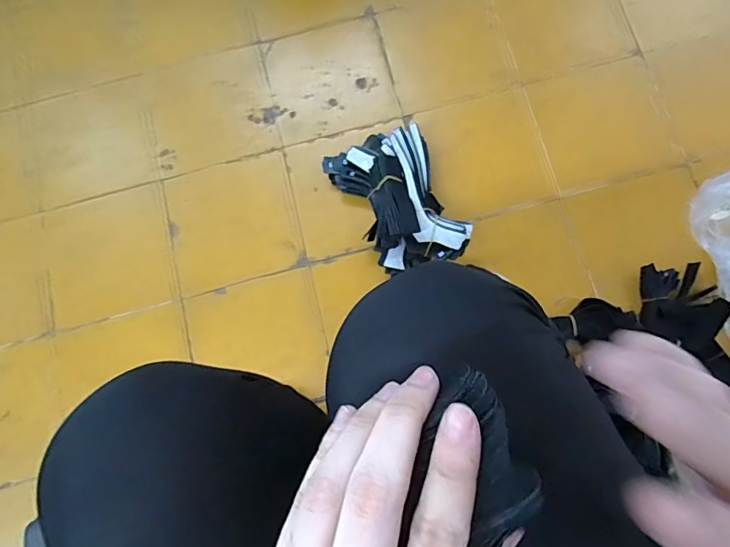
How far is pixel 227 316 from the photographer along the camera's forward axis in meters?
0.718

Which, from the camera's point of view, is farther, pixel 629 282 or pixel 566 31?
pixel 566 31

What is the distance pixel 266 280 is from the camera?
734 millimetres

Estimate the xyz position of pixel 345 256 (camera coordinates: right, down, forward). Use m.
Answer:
(-0.028, -0.026, 0.729)

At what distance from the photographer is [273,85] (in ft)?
2.607

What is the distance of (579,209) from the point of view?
68.8cm

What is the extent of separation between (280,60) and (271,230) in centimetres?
28.8

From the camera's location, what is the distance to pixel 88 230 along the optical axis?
775 mm

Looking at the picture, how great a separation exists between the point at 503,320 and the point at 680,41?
787mm

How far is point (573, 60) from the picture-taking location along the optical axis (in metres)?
0.745

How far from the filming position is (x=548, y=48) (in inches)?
29.60

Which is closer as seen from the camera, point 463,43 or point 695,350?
point 695,350

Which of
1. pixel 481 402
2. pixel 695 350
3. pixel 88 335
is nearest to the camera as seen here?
pixel 481 402

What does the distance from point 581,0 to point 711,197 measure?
16.87 inches

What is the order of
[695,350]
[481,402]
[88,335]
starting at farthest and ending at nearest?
[88,335]
[695,350]
[481,402]

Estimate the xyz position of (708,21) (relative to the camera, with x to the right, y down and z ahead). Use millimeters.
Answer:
(541, -396, 707)

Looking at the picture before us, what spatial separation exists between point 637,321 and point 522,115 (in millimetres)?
349

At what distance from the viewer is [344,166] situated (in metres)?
0.721

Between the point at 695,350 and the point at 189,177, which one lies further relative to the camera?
the point at 189,177

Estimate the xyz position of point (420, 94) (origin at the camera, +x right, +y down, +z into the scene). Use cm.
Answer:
(9.1, -28.9, 76.6)

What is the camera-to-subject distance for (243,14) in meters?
0.816

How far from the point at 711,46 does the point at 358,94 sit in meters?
0.568

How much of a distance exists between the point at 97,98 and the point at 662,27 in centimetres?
92.7
